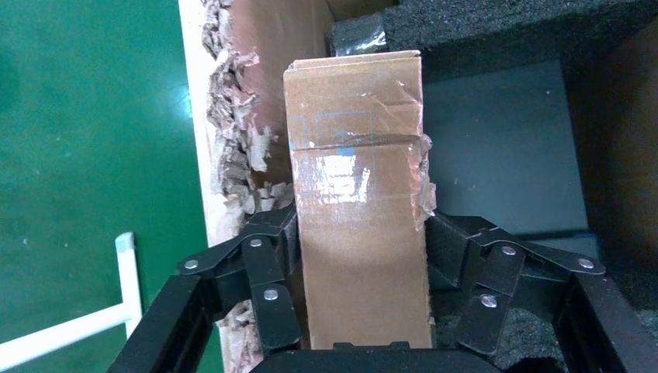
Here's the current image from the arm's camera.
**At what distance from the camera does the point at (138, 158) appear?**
approx. 403 millimeters

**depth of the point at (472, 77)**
approx. 301 millimeters

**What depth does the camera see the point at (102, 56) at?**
approx. 404 millimeters

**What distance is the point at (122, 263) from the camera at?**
approx. 419 millimeters

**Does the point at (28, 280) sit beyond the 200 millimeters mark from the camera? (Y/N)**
Y

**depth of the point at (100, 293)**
approx. 433 millimeters

